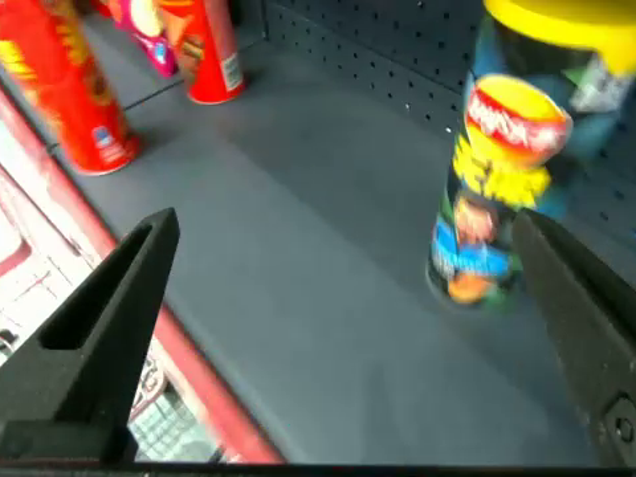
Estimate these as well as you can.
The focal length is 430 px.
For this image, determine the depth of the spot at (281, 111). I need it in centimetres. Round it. about 47 cm
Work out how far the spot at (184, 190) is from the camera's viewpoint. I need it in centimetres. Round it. about 41 cm
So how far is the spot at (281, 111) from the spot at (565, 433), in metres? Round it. about 0.38 m
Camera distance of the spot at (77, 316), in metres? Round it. about 0.09 m
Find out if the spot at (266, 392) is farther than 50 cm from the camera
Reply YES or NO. NO
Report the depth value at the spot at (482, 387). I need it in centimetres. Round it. about 29 cm
